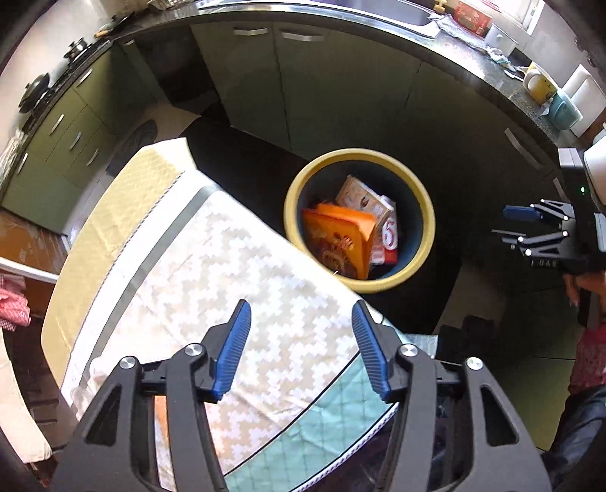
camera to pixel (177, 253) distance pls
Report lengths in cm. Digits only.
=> 28.2
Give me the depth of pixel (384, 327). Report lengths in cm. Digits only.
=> 9.2
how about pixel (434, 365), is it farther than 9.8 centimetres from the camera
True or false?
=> false
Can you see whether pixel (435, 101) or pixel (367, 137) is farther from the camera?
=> pixel (367, 137)
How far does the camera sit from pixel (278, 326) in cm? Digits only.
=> 25.4
